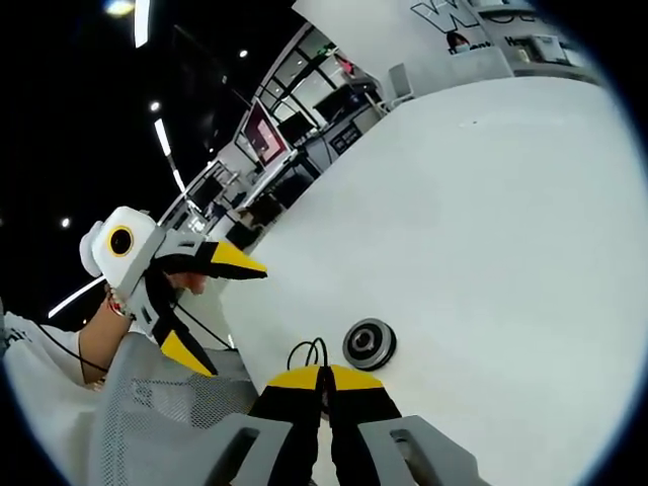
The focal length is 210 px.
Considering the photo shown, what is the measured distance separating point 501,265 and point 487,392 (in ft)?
0.338

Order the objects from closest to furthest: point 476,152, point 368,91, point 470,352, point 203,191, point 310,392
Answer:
point 310,392, point 470,352, point 476,152, point 368,91, point 203,191

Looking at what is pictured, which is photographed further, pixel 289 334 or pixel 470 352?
pixel 289 334

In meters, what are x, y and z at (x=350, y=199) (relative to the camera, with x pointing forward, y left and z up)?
(0.398, -0.048, 0.113)

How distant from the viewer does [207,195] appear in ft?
9.563

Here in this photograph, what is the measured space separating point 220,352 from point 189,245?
219mm

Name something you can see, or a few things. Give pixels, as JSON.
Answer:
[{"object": "thin black rubber ring", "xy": [309, 352]}]

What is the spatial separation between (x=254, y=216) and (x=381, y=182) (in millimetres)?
3356

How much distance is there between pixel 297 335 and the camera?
24.2 centimetres

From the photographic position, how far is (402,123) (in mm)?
579

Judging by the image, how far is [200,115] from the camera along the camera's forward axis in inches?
103.72

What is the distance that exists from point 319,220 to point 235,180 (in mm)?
4091

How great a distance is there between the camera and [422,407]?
4.36 inches

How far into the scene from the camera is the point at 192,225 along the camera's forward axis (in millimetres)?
3927

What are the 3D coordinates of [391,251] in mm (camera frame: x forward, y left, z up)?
(238, -75, 8)

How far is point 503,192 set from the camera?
0.172 m

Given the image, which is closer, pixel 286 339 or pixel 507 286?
pixel 507 286

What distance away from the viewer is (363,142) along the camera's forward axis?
2.184 feet
